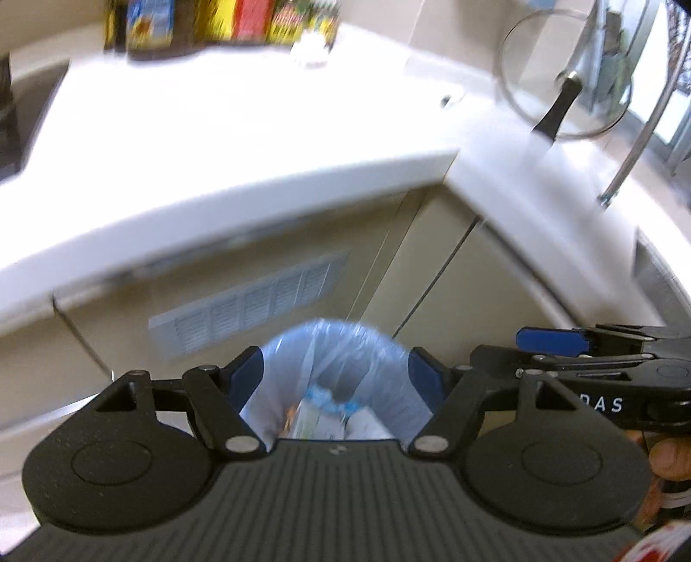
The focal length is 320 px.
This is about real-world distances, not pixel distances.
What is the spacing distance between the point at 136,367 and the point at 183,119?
0.25 m

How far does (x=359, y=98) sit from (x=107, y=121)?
0.27m

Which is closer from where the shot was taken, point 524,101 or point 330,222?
point 330,222

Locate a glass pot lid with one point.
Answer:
[566,82]

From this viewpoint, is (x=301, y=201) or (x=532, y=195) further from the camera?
(x=532, y=195)

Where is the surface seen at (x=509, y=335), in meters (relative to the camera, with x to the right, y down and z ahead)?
(0.204, 0.073, 0.338)

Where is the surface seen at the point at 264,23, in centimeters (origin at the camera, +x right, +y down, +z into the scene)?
(-12.0, -41.1, 40.0)

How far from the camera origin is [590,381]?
0.338 feet

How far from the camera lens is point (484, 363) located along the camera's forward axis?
0.18 metres

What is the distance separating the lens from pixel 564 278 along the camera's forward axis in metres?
0.24

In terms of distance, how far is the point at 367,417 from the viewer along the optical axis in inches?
17.58

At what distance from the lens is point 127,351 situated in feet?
0.83

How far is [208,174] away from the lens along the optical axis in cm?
17.6

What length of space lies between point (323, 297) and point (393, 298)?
0.13m

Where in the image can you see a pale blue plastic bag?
(367, 346)

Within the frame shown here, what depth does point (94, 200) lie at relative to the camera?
0.464 feet

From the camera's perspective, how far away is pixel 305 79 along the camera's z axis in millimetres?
345

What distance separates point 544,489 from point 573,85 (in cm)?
74.0

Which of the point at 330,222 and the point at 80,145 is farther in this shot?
the point at 330,222

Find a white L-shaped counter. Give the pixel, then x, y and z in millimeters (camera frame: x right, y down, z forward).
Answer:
(242, 143), at (-67, -93, 209)
